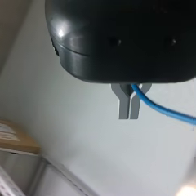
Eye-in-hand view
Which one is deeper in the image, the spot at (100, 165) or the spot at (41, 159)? the spot at (41, 159)
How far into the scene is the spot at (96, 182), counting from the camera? approximately 1.23 m
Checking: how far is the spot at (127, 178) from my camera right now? approximately 1.13 m
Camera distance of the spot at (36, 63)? approximately 1.92 m
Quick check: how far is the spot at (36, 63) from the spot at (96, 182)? approximately 1.08 m
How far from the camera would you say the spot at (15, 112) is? approximately 1.90 m
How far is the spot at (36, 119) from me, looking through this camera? approximately 1.70 m
